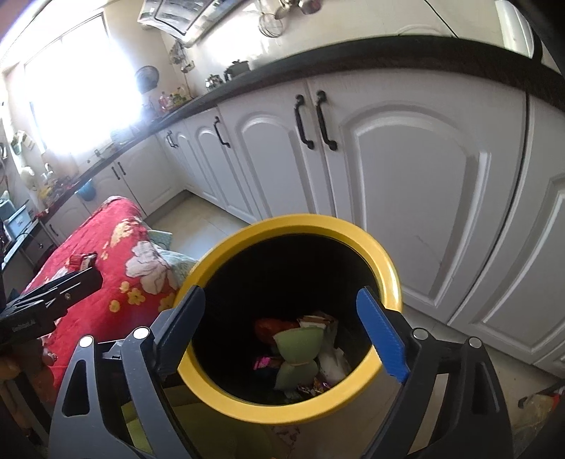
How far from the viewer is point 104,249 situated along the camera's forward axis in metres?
0.334

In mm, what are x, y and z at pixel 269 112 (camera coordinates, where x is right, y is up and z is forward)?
(-28, 295, 480)

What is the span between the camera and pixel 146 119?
5.526 feet

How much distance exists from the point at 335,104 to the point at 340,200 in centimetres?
23.1

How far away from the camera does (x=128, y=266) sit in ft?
0.832

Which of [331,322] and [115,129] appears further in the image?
[115,129]

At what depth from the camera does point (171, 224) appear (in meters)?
1.568

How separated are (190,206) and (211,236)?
1.840ft

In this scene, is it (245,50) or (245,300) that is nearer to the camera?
(245,300)

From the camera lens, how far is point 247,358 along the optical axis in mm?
330

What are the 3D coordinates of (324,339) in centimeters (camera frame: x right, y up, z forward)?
(8.2, -20.0, 36.3)

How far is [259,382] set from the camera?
0.316m

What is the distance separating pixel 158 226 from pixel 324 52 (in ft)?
5.818

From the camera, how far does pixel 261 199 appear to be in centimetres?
81.2

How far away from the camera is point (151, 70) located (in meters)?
1.475

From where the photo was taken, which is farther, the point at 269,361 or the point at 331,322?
the point at 331,322

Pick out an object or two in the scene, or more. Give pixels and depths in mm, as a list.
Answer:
- bin [226,395]: 158 mm

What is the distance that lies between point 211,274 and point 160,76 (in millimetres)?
2431
